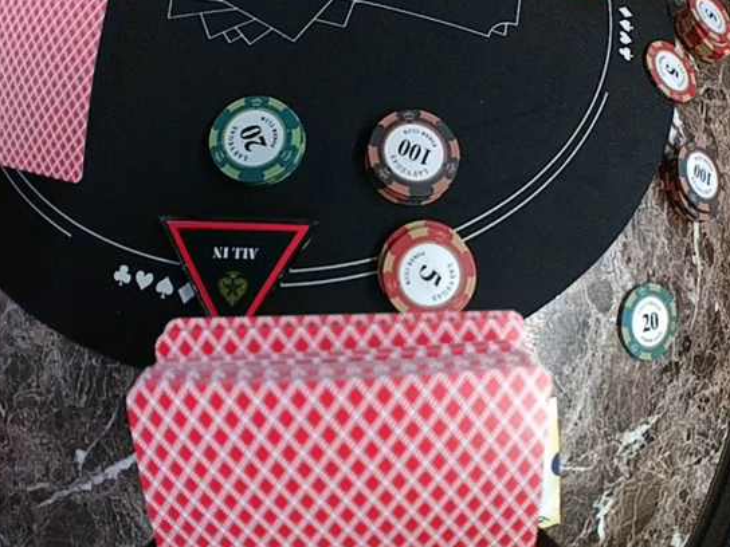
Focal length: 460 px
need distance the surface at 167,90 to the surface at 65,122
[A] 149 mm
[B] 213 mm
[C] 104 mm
C
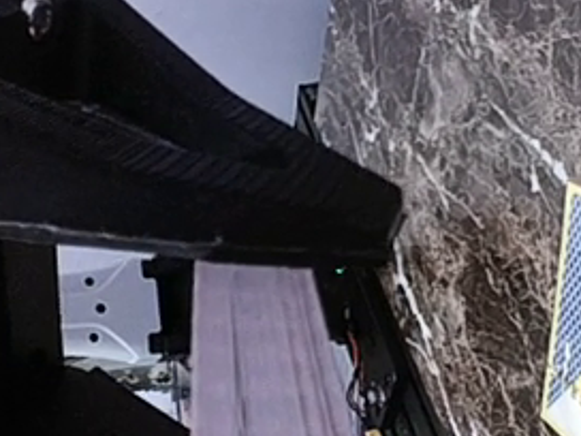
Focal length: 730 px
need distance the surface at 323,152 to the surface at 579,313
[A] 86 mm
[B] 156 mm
B
